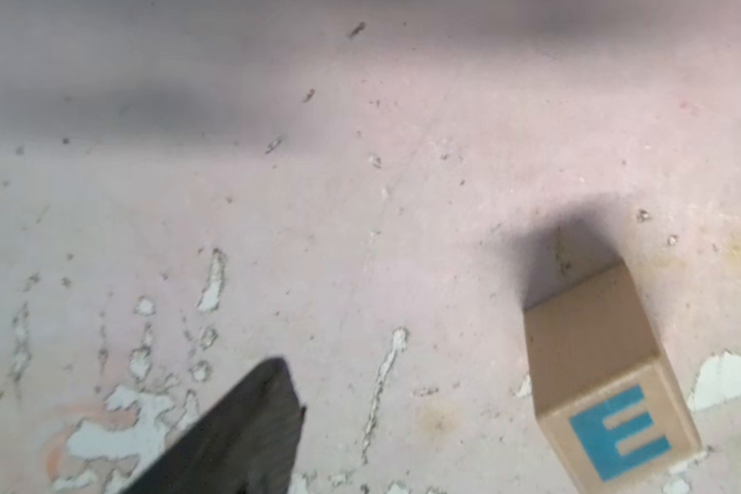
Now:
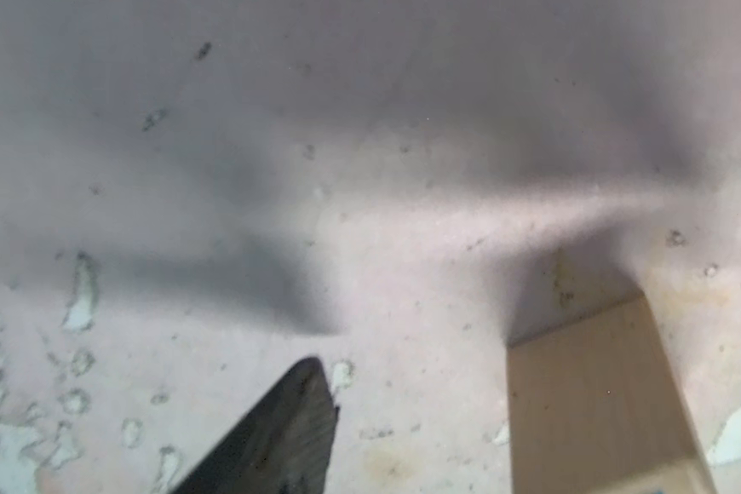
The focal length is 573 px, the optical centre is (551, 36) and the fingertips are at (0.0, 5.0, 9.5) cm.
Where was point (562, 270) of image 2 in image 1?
[561, 245]
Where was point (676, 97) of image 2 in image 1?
[633, 108]
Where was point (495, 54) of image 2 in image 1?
[504, 85]
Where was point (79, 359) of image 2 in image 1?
[207, 335]
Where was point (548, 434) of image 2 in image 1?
[555, 374]
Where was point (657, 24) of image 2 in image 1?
[614, 58]
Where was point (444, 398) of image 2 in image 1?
[477, 358]
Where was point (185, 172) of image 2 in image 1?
[292, 183]
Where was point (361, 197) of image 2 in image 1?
[414, 195]
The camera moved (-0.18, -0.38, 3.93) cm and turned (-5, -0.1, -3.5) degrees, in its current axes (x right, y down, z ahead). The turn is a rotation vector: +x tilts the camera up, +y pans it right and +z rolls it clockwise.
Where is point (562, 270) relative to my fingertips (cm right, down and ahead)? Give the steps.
Same point in image 1: (561, 245)
Lens distortion: small
With the camera's turn undone = (561, 245) rotated by (5, 0.1, 3.5) degrees = (551, 190)
Shift in y = 190 - 270 = -80 px
Pixels from centre = 190 - 36 = 154 px
Depth = (focal length * move down - pixels from centre * move ahead) / shift = (573 * (-0.38) - 154 * 3.93) / (-80) = (-217.74 - 605.22) / (-80) = -822.96 / (-80) = 10.3 cm
Right of the camera ≈ 0.2 cm
Down from the camera ≈ 3.9 cm
Offset = (right, down, depth) - fingertips = (0.2, 3.9, 10.3) - (0.0, 5.0, 9.5) = (0.2, -1.1, 0.8) cm
Between the fingers? maybe
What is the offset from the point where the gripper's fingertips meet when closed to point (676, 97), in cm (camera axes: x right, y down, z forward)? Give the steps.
Same point in image 1: (633, 108)
Lens distortion: small
With the camera's turn undone = (633, 108) rotated by (5, 0.1, 3.5) degrees = (630, 63)
Shift in x = 630 - 676 = -46 px
Pixels from centre = 630 - 551 = 79 px
Depth = (focal length * move right - pixels from centre * move ahead) / shift = (573 * (-0.18) - 79 * 3.93) / (-46) = (-103.14 - 310.47) / (-46) = -413.61 / (-46) = 9.0 cm
Right of the camera = (x - centre x) * depth / focal length = (676 - 551) * 9.0 / 573 = 2.0 cm
Down from the camera = (y - centre y) * depth / focal length = (97 - 36) * 9.0 / 573 = 1.0 cm
Offset = (right, down, depth) - fingertips = (2.0, 1.0, 9.0) - (0.0, 5.0, 9.5) = (2.0, -4.0, -0.5) cm
Between the fingers? no
